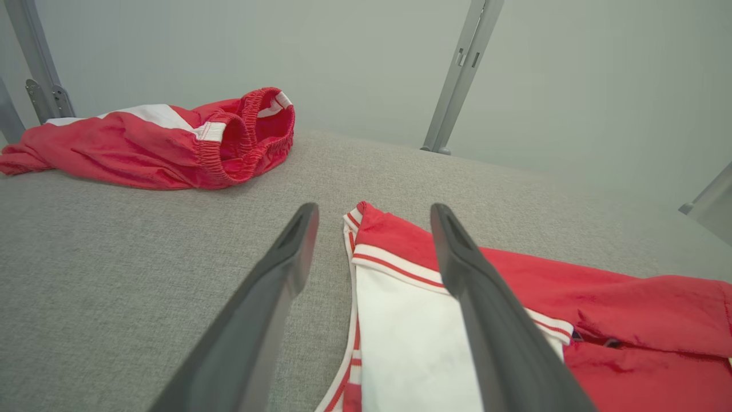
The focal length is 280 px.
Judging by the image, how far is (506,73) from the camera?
69.8 cm

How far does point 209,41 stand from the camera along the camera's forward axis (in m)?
0.633

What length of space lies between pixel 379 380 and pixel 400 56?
0.678 metres

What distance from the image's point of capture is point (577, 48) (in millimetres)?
662

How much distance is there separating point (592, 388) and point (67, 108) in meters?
1.139

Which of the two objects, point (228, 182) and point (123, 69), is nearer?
point (228, 182)

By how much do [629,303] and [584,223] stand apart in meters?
0.168

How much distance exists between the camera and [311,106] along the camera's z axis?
730 millimetres

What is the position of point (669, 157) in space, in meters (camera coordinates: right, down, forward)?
(0.966, -0.125, 0.834)

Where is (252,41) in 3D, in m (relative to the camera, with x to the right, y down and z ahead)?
(-0.257, -0.359, 0.637)

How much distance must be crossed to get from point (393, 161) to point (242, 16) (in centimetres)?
51.1

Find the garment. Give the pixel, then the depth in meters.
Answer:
(600, 297), 0.217 meters

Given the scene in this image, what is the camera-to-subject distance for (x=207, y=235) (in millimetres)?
230

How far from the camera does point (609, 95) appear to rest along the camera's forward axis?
0.728m

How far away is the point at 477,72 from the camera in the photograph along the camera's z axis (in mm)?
698

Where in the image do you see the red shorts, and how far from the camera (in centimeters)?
[159, 143], 25.0 centimeters

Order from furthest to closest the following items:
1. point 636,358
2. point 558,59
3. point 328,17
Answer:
point 558,59
point 328,17
point 636,358

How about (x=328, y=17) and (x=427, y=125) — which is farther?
(x=427, y=125)

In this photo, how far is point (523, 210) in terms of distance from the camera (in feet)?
1.165
